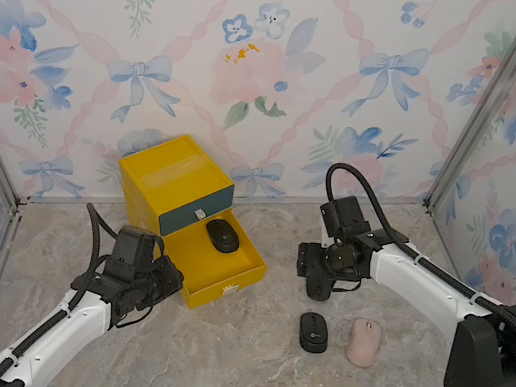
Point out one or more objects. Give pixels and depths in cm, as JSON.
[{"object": "pink computer mouse", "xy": [362, 343], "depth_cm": 94.2}, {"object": "black computer mouse", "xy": [314, 326], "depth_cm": 96.7}]
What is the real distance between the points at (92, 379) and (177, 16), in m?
0.767
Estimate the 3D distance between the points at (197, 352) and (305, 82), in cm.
65.4
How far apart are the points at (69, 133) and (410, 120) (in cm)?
84.3
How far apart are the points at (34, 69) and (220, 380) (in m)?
0.784
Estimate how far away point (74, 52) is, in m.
0.954
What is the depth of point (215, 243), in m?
1.023
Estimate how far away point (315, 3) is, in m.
0.875
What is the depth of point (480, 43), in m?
0.930
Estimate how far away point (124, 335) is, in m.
0.974
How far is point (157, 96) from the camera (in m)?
1.031
